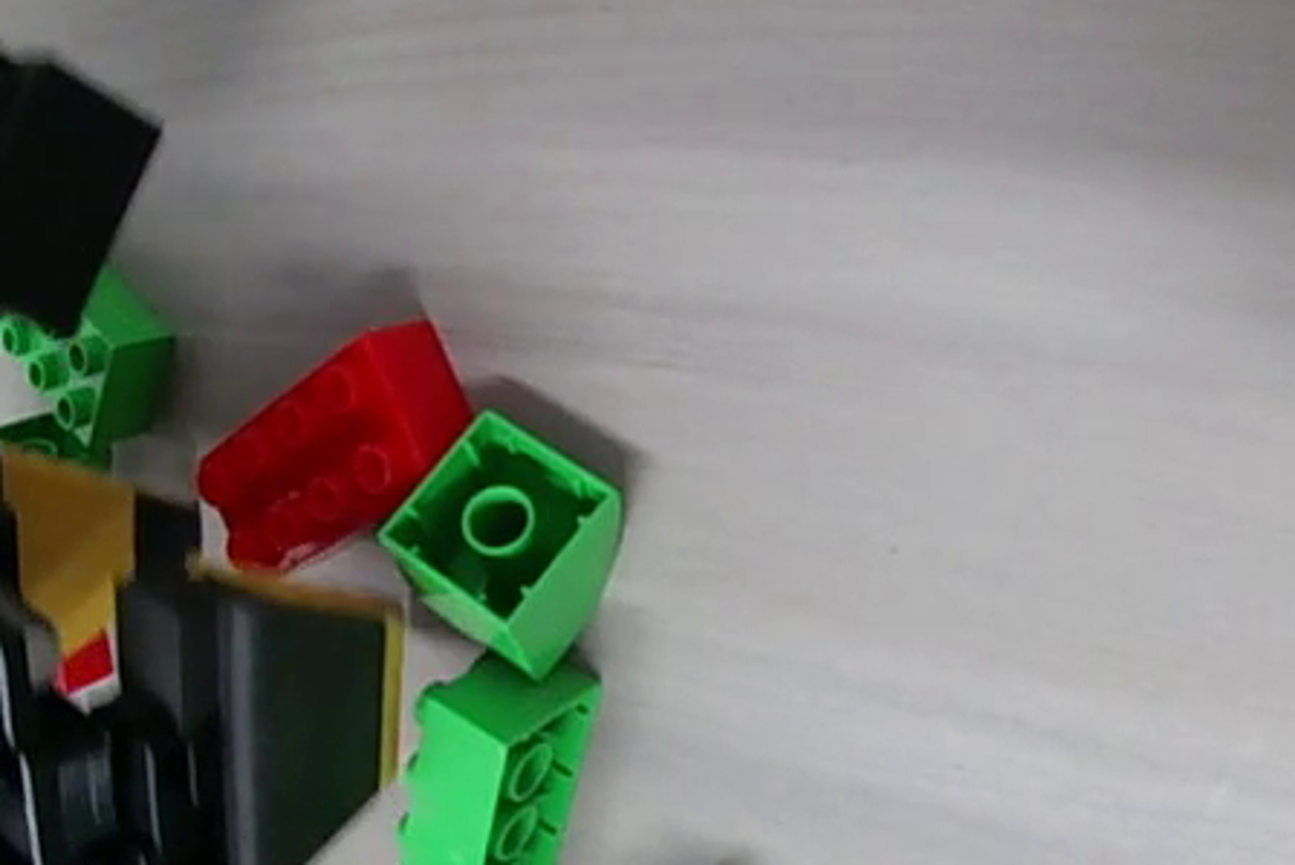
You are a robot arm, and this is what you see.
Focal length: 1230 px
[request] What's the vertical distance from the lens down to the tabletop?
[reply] The camera is at 18.0 centimetres.
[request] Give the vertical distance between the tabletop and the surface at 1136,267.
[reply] It's 0.0 centimetres up.
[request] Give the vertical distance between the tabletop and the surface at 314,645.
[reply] Its height is 5.3 centimetres.
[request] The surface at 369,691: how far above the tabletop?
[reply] It's 3.9 centimetres up.
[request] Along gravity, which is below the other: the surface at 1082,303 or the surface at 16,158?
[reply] The surface at 1082,303 is lower.
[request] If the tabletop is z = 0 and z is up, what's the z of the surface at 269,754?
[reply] It's 6.4 centimetres up.
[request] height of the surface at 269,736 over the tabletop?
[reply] Its height is 6.4 centimetres.
